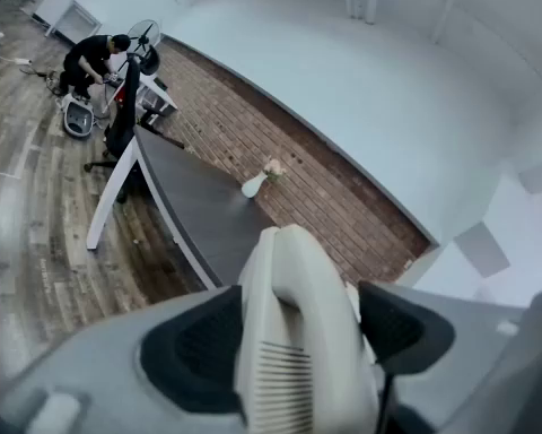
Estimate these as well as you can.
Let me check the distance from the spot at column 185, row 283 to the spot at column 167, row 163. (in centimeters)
around 85.2 centimeters
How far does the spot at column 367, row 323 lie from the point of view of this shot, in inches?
around 2.9 inches
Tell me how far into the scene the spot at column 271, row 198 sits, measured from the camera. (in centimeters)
around 122.8 centimeters
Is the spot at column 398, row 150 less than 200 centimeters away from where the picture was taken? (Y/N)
Y
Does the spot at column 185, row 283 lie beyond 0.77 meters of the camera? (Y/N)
Y
